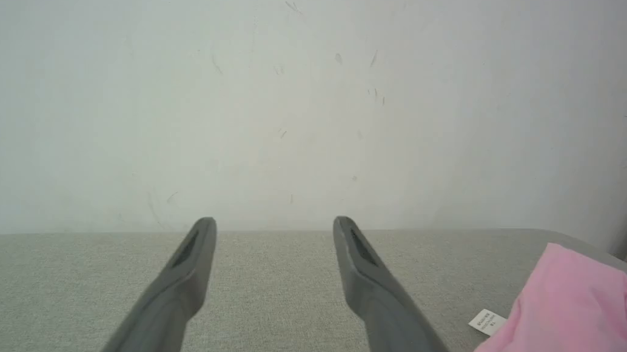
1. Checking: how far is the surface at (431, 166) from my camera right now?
25.3 inches
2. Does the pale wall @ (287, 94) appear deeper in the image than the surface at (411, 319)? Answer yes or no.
yes
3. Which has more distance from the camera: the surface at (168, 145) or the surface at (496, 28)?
the surface at (496, 28)
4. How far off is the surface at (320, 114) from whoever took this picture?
21.2 inches
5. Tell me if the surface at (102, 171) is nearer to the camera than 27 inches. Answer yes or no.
yes
